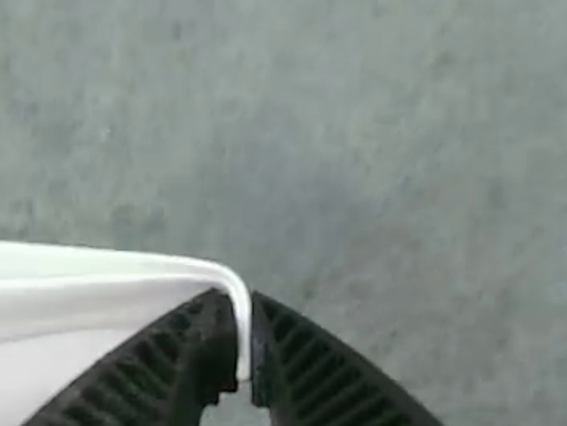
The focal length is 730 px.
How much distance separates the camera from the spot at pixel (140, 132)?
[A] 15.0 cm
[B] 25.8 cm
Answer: [B] 25.8 cm
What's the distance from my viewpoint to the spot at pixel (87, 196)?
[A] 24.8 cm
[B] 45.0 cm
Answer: [A] 24.8 cm
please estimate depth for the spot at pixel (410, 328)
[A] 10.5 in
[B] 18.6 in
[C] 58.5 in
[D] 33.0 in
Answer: [A] 10.5 in
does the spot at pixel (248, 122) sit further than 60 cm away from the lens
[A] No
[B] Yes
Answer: [A] No
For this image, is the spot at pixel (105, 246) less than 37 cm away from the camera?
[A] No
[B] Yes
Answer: [B] Yes
